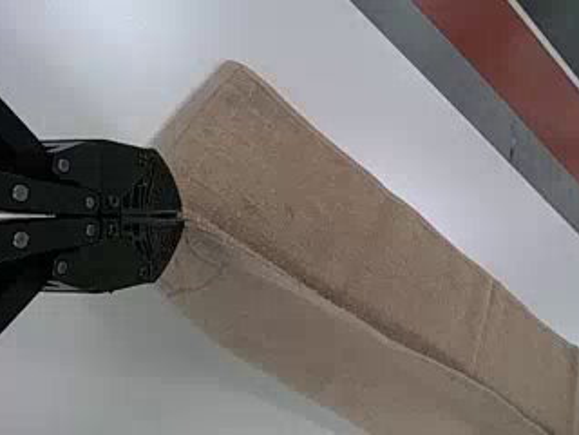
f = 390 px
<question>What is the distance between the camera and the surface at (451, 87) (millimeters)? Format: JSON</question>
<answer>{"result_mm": 1939}</answer>
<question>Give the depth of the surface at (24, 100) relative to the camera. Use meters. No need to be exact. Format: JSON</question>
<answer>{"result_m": 0.29}</answer>
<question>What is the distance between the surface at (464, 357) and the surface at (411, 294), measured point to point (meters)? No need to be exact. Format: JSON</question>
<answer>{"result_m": 0.10}</answer>
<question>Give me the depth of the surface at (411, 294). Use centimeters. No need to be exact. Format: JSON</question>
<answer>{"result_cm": 41}</answer>
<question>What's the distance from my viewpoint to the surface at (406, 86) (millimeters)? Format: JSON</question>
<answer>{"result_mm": 493}</answer>
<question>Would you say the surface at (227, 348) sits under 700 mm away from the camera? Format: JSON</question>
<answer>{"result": true}</answer>
